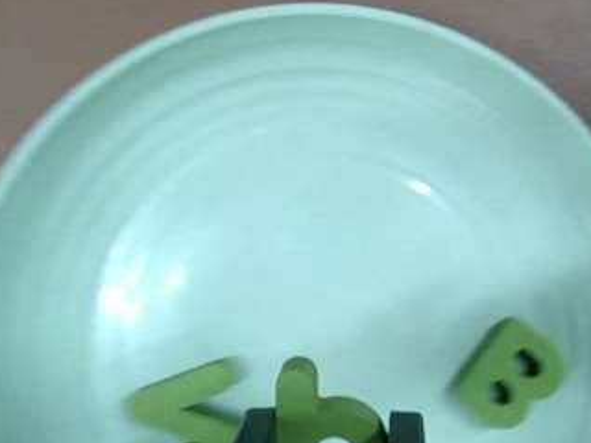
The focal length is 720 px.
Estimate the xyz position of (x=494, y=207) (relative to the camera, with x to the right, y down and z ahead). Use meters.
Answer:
(0.061, -0.004, 0.213)

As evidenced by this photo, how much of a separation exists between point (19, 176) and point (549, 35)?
161mm

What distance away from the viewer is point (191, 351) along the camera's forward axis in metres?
0.220

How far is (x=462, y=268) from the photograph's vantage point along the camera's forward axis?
21.7 centimetres

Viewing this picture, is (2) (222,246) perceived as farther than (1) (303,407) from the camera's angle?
Yes

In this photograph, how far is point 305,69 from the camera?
208mm

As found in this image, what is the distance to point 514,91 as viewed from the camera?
0.195 m

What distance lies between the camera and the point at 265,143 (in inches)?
8.54

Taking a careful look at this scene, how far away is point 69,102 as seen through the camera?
19.5 centimetres

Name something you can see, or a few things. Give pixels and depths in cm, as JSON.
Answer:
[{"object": "plate", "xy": [298, 159], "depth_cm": 21.8}]

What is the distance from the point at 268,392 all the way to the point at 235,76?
0.310ft

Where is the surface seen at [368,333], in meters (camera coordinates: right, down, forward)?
(0.023, 0.034, 0.218)

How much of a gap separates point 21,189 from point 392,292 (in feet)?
0.356

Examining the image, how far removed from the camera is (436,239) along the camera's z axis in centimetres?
21.7

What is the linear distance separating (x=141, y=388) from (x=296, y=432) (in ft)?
0.260

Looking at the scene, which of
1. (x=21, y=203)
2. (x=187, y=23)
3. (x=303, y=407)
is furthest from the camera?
(x=187, y=23)

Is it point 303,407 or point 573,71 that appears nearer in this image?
point 303,407

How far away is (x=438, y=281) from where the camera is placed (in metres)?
0.217
